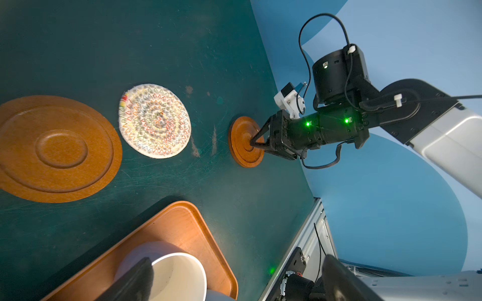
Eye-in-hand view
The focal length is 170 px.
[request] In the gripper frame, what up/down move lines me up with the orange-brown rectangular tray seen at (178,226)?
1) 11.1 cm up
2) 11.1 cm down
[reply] 2
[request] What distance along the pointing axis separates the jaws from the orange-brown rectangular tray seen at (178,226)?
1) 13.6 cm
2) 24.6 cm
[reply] 1
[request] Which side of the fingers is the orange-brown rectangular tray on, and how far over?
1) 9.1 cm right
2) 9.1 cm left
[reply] 2
